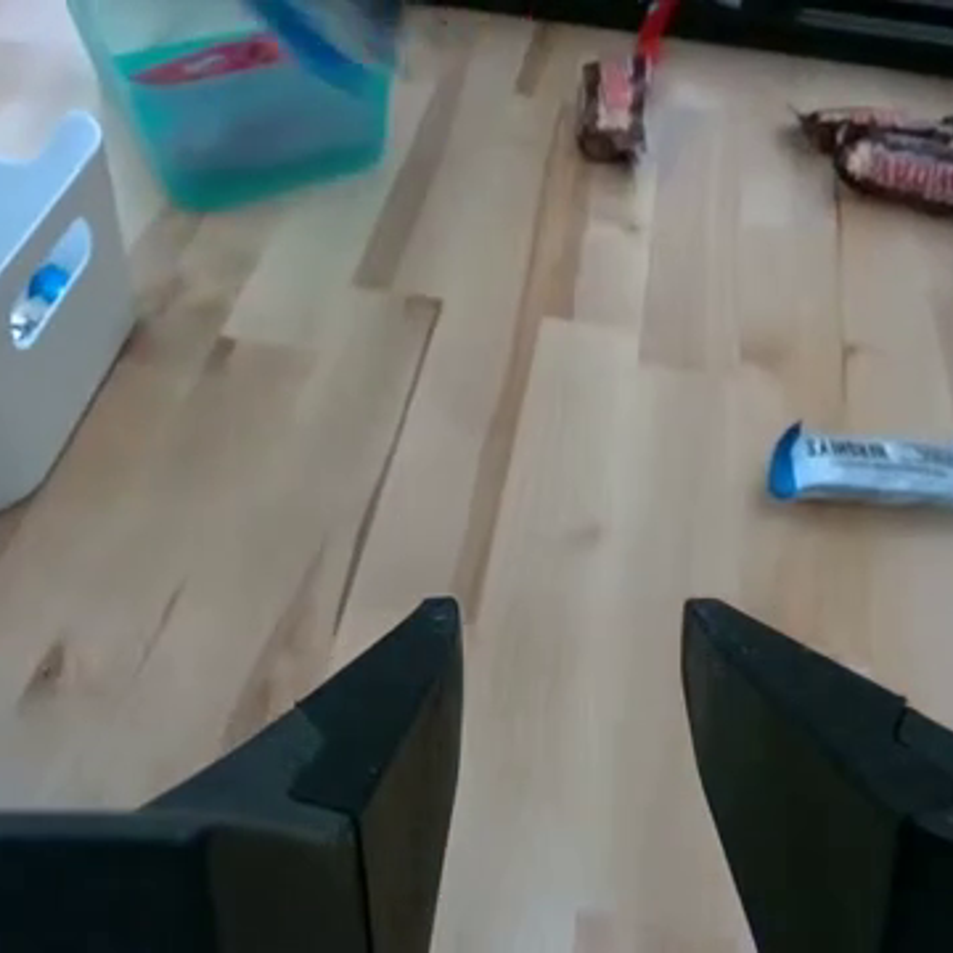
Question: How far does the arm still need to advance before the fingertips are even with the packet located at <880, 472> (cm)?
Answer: Something like 20.1 cm.

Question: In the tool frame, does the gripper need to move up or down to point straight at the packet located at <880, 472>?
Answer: It's down.

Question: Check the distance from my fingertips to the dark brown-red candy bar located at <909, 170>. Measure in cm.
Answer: I'd put it at 41.9 cm.

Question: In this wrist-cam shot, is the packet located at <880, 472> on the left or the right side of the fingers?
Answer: Right, that's it.

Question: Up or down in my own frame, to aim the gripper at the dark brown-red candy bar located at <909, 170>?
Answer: Go up.

